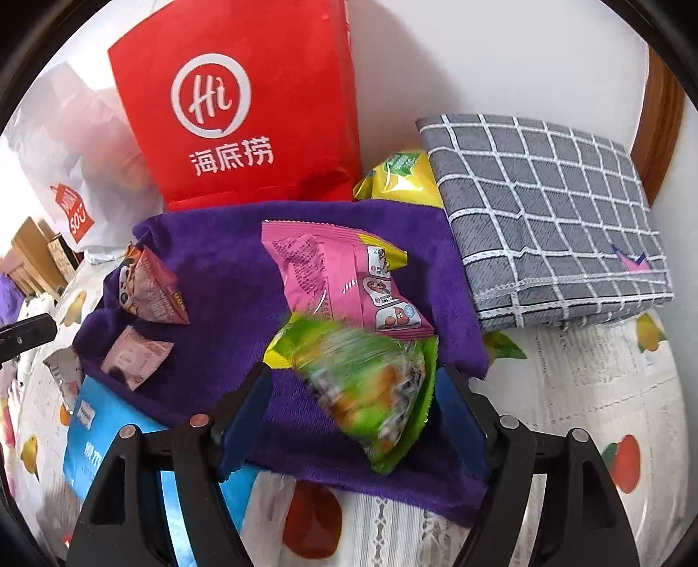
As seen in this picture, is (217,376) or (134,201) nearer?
(217,376)

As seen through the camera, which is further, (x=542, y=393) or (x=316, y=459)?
(x=542, y=393)

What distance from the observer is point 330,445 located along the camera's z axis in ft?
0.455

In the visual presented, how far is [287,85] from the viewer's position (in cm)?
15.5

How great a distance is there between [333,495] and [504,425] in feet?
0.358

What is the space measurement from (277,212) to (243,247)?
0.166 ft

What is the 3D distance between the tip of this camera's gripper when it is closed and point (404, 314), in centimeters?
4.7

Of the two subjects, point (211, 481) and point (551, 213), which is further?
point (551, 213)

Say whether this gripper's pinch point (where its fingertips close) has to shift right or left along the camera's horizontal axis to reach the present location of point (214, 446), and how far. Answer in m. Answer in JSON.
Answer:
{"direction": "left", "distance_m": 0.043}

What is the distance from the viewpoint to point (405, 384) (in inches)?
4.48

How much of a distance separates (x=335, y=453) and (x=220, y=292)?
0.544ft

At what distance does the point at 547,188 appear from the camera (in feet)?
0.675

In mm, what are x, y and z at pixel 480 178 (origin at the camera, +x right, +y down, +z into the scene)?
(113, -106, 205)

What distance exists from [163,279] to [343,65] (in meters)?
0.237

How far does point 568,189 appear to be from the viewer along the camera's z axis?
0.205 metres

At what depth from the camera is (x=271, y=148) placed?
7.87 inches

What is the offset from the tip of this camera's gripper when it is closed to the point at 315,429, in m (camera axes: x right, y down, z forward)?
(-0.024, 0.043, 0.017)

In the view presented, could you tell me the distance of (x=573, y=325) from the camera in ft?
0.534

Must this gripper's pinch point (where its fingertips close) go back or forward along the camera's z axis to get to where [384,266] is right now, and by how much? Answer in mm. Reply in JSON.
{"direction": "forward", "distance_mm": 30}

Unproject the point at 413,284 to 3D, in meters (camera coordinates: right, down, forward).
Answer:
(0.044, -0.009, 0.196)

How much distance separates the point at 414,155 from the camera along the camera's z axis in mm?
247

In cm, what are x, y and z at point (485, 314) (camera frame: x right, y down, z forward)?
(8.7, 1.2, 16.5)

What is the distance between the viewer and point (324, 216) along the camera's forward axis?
9.21 inches

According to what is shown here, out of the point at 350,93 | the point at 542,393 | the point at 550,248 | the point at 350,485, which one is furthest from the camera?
the point at 350,93

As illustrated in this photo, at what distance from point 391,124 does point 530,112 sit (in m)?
0.188

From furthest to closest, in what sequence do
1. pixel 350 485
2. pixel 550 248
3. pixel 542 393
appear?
pixel 550 248, pixel 542 393, pixel 350 485

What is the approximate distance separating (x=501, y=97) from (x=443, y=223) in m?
0.214
